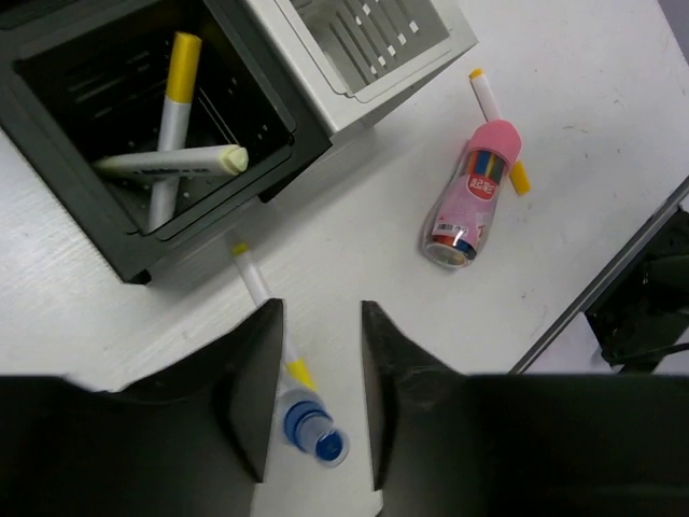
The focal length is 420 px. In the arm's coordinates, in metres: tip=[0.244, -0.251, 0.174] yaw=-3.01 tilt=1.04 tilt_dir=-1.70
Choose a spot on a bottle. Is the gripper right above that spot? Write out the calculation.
Bottle: pixel (312, 428)
Spot straight below the gripper: (238, 306)
Offset right in the picture: about 0.015 m
Offset up in the picture: about -0.054 m
Picture right, in the arm's axes = (cos(yaw), sin(yaw)) = (cos(-3.01), sin(-3.01)) = (-0.991, -0.131)
Picture up, in the arm's axes = (-sin(yaw), cos(yaw)) = (0.131, -0.991)
Move = offset right * picture right + offset up * picture up = 0.015 * (-0.991, -0.131) + (-0.054) * (0.131, -0.991) = (-0.022, 0.052) m
Goal = tip + move = (0.244, -0.251) + (-0.022, 0.052) = (0.222, -0.199) m
Length of the move = sqrt((-0.022)^2 + 0.052^2) = 0.056 m
Lined up (within 0.02 m)? 0.056 >= 0.02, so no
